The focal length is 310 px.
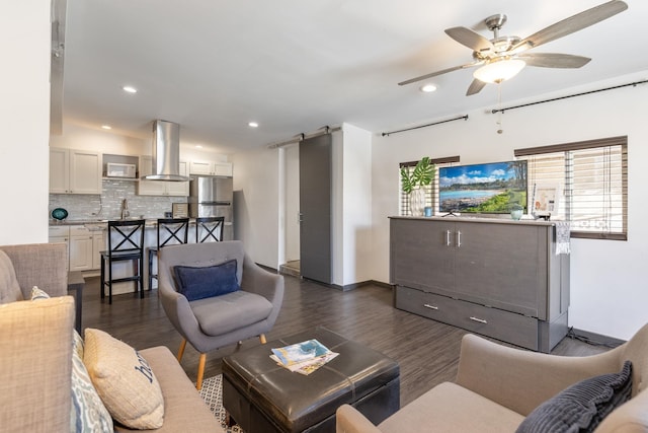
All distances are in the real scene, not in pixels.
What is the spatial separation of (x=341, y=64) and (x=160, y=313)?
3.26 m

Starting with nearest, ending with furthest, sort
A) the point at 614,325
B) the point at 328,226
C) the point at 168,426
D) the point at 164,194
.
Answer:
the point at 168,426 → the point at 614,325 → the point at 328,226 → the point at 164,194

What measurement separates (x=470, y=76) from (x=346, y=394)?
2.84 meters

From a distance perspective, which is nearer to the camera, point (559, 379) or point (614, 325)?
point (559, 379)

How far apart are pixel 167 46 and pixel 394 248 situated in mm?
3037

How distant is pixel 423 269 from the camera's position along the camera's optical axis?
352 centimetres

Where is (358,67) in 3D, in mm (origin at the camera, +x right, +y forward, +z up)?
(308, 2750, 1312)

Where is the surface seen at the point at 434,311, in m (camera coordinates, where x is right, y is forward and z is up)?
(1.21, 3.42, -1.04)

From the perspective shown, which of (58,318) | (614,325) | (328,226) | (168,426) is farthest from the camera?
(328,226)

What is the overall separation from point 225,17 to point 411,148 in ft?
9.93

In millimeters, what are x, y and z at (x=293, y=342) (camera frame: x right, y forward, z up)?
(-185, 1868, -752)

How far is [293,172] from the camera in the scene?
20.7 ft

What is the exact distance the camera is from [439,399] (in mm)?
1279

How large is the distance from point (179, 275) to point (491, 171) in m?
3.25

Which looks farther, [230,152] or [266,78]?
[230,152]

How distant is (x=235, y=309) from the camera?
7.60 ft

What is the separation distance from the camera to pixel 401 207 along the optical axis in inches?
180

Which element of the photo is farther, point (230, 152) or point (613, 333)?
point (230, 152)

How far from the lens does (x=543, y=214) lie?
10.0 ft

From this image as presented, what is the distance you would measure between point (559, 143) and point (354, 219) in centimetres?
261

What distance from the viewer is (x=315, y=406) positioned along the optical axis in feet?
4.25

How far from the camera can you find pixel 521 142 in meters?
3.38

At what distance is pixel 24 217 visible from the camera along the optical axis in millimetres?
1571
